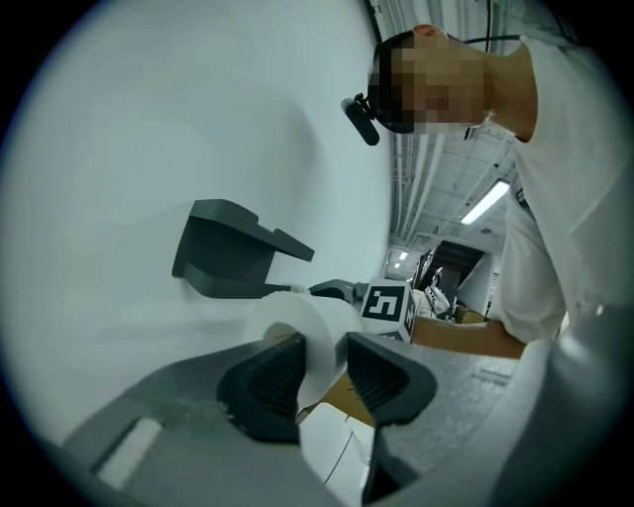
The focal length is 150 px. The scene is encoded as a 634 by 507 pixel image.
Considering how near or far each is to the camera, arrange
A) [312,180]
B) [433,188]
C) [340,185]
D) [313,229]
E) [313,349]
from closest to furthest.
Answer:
[313,349], [312,180], [313,229], [340,185], [433,188]

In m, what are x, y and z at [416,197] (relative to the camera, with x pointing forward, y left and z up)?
(2.102, -1.571, 0.920)

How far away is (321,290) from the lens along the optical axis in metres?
0.290

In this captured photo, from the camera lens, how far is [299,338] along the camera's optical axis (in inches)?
3.48

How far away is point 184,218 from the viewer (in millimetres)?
144

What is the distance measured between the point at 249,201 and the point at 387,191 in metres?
1.741

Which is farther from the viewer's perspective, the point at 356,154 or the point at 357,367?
the point at 356,154

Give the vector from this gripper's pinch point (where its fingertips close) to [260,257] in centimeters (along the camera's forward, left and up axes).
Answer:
(15.9, 12.0, 4.6)

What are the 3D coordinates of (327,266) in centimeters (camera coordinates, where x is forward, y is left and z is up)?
(56.8, -2.9, -4.9)

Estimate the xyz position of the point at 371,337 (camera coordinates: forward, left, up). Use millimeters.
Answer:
(83, -32, -52)

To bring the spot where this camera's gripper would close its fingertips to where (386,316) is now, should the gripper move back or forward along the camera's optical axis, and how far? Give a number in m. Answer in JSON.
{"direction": "forward", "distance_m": 0.065}

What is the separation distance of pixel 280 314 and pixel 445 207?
10.653 feet

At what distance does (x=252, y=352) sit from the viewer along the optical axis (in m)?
0.061

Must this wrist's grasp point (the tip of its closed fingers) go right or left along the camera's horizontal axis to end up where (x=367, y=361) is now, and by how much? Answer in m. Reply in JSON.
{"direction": "right", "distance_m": 0.019}

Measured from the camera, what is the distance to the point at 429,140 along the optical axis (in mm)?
1121

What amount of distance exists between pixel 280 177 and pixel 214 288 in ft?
0.742

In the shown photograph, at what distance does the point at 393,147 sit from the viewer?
135.5 centimetres

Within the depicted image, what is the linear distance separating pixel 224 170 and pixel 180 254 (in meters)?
0.125

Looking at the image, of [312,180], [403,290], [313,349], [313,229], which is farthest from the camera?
[313,229]

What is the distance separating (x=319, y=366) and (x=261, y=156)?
0.926 feet

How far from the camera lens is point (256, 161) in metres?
0.206

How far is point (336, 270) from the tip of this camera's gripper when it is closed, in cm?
56.1

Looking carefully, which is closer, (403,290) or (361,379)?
(361,379)

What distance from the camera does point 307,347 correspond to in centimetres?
9.1

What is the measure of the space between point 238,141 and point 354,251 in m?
0.766

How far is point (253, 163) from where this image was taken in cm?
20.3

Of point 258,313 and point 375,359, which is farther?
point 258,313
